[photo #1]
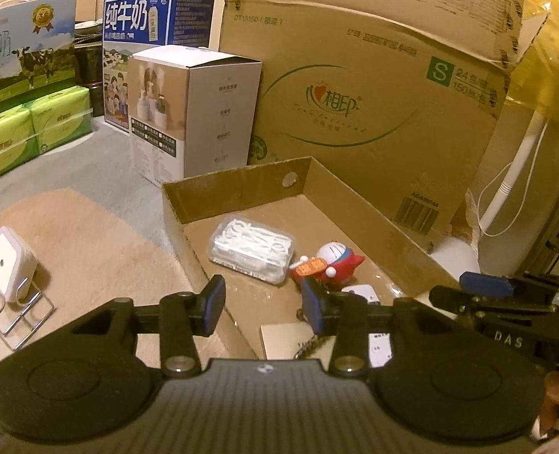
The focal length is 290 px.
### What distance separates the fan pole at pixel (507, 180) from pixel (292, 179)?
26.4 inches.

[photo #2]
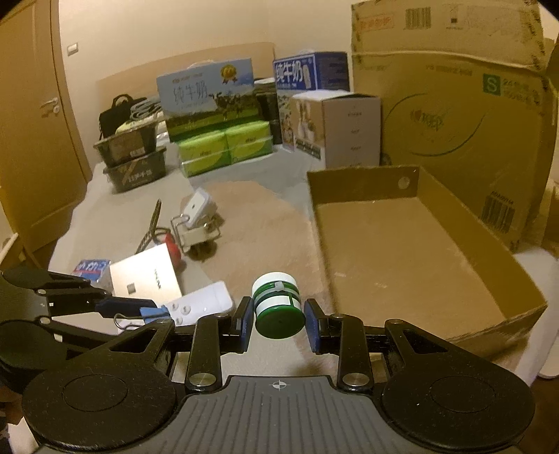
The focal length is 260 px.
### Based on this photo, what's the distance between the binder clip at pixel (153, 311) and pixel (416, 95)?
18.5 inches.

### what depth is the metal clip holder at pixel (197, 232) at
13.8 inches.

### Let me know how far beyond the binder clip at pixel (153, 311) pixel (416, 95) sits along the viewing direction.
6.0 inches.

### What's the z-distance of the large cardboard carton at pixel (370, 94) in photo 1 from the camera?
12.0 inches.

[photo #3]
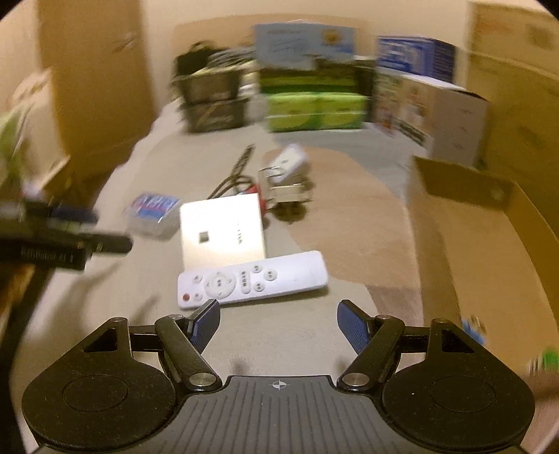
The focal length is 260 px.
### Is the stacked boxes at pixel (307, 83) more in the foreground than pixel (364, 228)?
No.

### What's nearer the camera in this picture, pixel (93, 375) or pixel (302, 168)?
Pixel (93, 375).

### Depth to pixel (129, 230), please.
13.0 inches.

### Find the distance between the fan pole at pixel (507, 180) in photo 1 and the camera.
24.2 inches.

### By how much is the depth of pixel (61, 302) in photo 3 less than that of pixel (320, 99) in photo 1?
4.2 inches.

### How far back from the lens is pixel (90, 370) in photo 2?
1.9 inches.

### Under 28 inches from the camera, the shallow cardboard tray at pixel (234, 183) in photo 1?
Yes.

